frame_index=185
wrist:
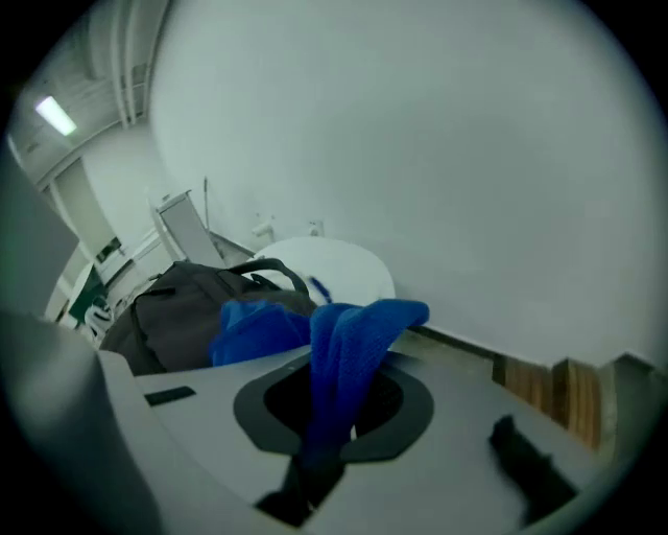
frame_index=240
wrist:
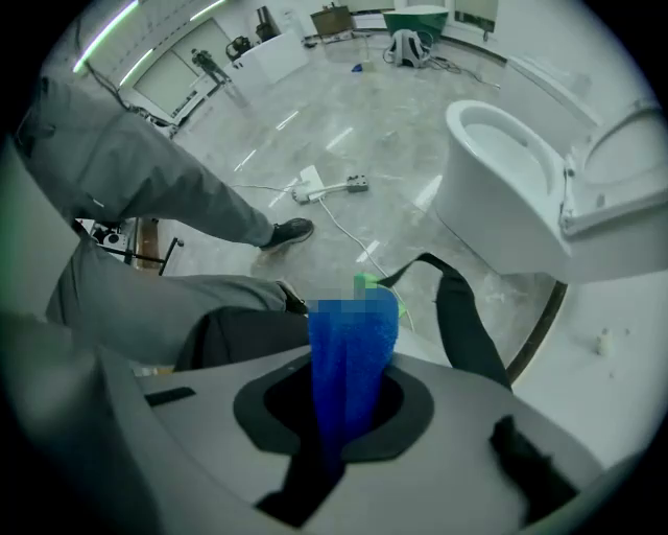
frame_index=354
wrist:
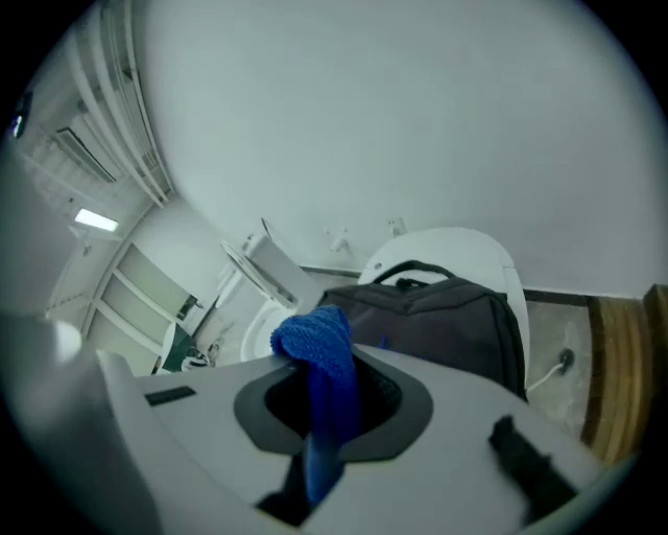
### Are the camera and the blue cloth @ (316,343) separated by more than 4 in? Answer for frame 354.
No

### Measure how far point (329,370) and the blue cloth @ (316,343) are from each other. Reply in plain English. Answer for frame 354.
Around 0.7 in, point to point.

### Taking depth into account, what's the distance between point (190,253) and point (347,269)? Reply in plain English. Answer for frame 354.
I get 153.1 in.

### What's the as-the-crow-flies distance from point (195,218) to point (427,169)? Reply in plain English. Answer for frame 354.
Around 173.8 in.

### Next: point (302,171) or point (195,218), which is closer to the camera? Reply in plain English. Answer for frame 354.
Point (302,171).

